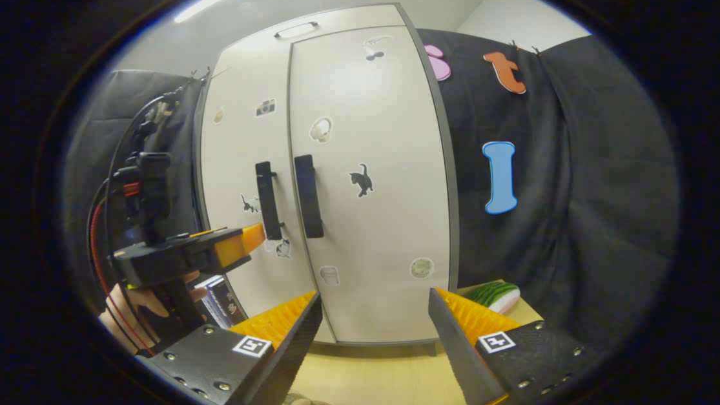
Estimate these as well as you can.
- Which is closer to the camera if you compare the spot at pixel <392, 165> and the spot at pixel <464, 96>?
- the spot at pixel <392, 165>
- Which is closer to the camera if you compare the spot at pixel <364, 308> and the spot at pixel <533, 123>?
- the spot at pixel <364, 308>
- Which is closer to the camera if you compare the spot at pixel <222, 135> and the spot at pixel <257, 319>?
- the spot at pixel <257, 319>
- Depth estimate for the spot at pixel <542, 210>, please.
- 59.7 cm
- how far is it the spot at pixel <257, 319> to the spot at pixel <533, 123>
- 97.9 cm
